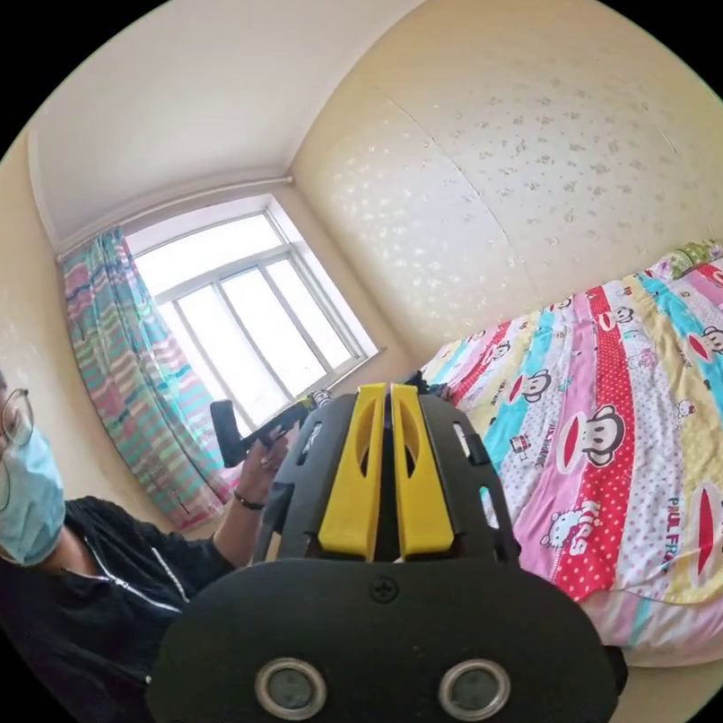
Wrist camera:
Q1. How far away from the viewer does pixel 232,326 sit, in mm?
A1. 1859 mm

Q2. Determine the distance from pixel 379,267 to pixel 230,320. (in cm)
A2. 131.2 cm

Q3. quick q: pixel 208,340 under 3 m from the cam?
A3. Yep

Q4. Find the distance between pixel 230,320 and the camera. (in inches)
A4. 73.3 in

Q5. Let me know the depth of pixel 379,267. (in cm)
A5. 214.6 cm

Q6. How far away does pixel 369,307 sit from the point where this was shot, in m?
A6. 2.342 m

